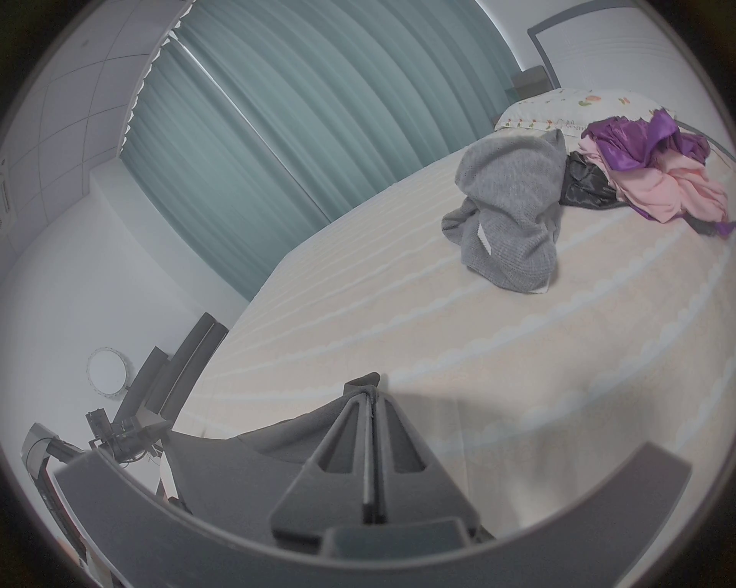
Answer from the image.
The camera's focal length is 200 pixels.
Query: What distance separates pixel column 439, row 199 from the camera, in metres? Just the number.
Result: 0.463
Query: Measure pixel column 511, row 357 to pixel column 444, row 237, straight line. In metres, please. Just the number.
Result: 0.241
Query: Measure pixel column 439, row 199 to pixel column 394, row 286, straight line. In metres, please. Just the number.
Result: 0.307
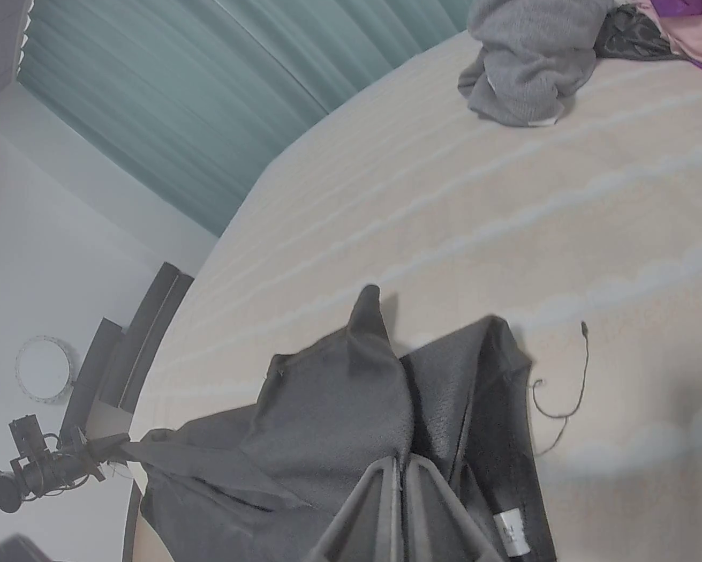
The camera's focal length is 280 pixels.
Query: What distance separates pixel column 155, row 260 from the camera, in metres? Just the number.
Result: 2.195
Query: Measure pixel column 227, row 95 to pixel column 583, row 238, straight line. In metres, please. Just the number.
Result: 1.964
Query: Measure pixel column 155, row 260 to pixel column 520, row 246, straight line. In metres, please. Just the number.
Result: 2.733
